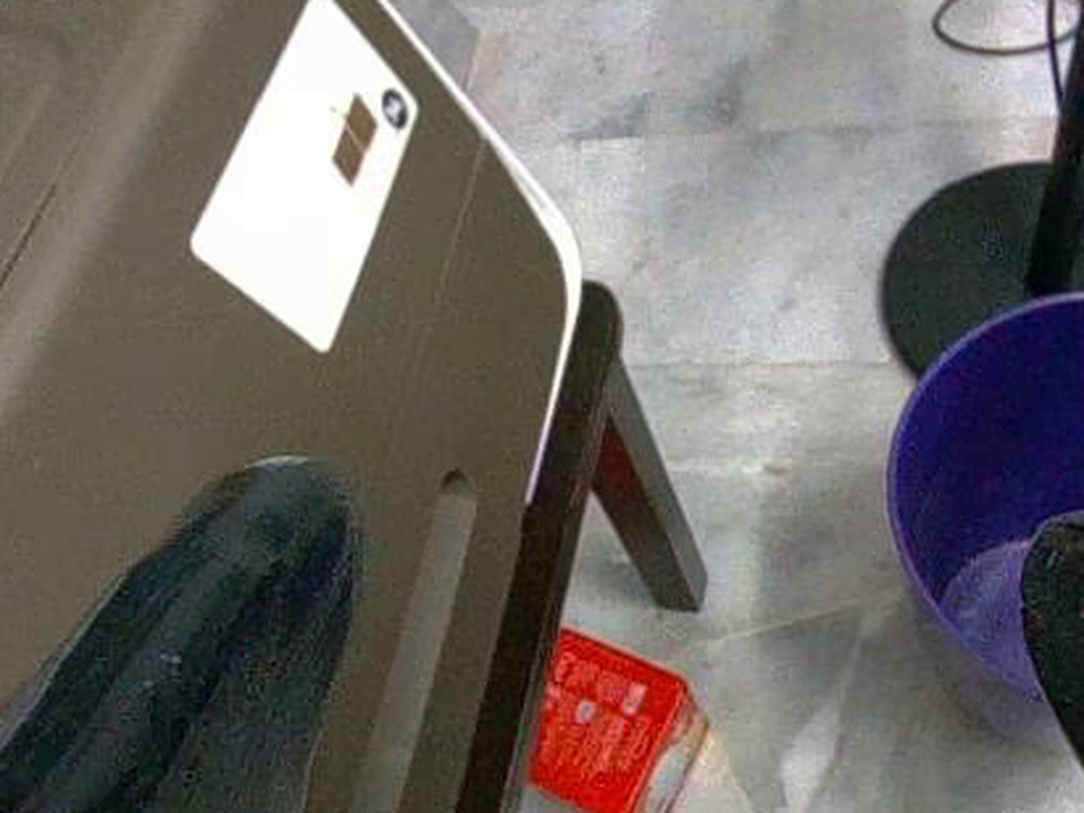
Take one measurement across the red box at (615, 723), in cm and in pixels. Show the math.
True size ≈ 10.9 cm
Endpoints: (580, 805), (643, 660)
Apparent size = sqrt((643 - 580)^2 + (805 - 660)^2) = 158 px
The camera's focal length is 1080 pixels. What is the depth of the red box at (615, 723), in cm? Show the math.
Distance from the camera = focal length * true size / apparent size = 1080 * 10.9 / 158 = 74.5 cm
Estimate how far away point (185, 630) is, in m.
0.069
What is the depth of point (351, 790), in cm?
32.1
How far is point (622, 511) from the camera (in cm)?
74.0
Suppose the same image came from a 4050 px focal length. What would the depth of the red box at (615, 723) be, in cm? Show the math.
Distance from the camera = focal length * true size / apparent size = 4050 * 10.9 / 158 = 279.4 cm
